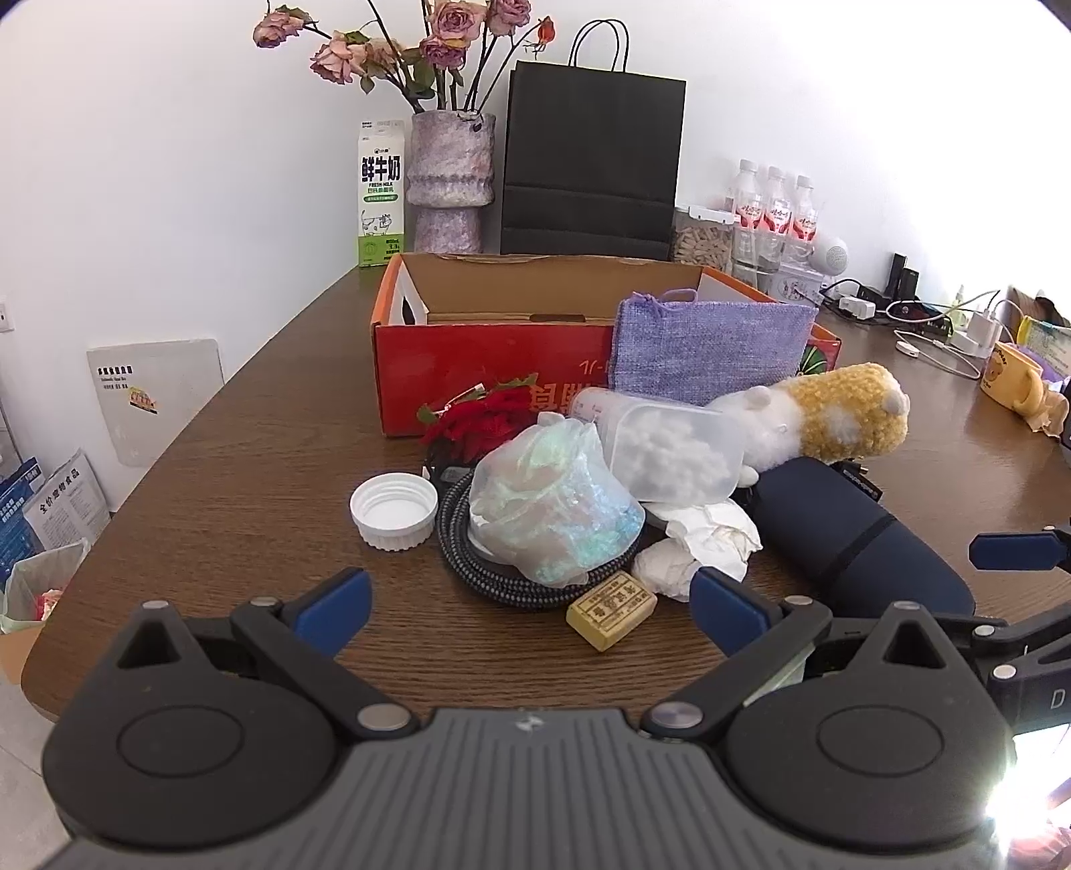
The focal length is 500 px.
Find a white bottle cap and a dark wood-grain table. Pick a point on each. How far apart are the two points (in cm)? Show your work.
White bottle cap: pixel (393, 510), depth ≈ 22.4 cm
Dark wood-grain table: pixel (269, 470), depth ≈ 26.3 cm
Gap across the image ≈ 9.0 cm
Depth gap = 26.3 − 22.4 = 3.9 cm
Distance = √(gap across the image² + depth gap²) = √(9.0² + 3.9²) = 9.8 cm
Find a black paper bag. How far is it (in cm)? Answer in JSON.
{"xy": [594, 162], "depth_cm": 63.8}
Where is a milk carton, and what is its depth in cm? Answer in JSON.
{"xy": [379, 195], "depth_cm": 65.7}
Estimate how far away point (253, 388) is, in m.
0.349
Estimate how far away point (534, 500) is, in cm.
17.2
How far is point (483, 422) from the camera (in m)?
0.258
